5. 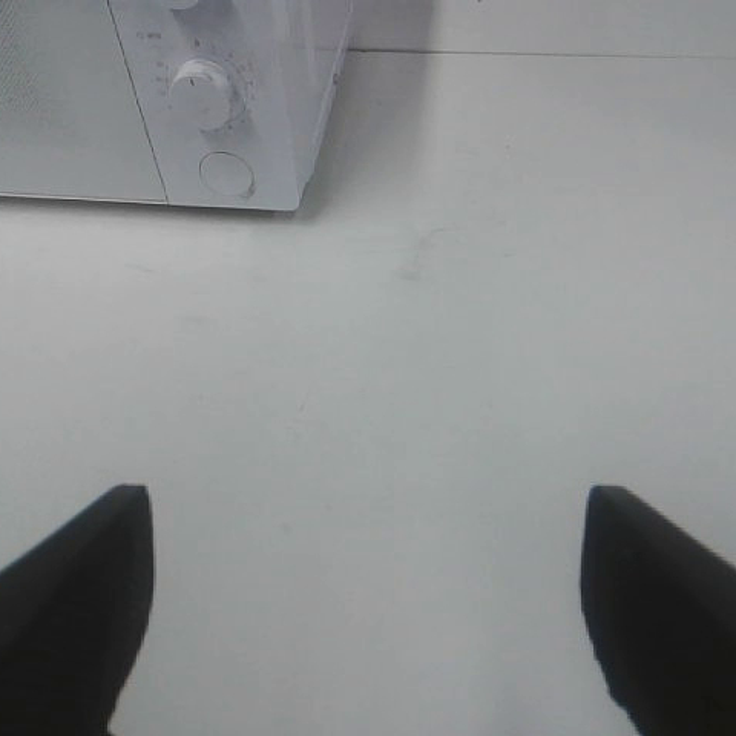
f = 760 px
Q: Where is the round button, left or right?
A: left
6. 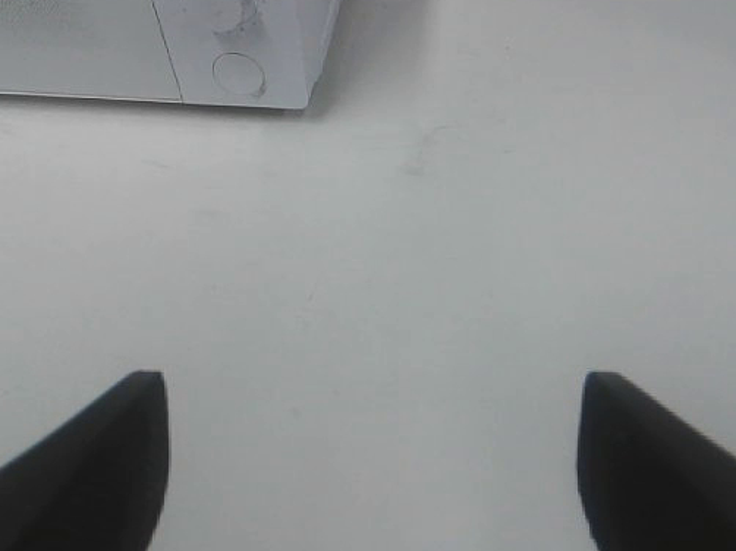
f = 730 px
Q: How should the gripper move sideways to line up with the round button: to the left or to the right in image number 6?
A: left
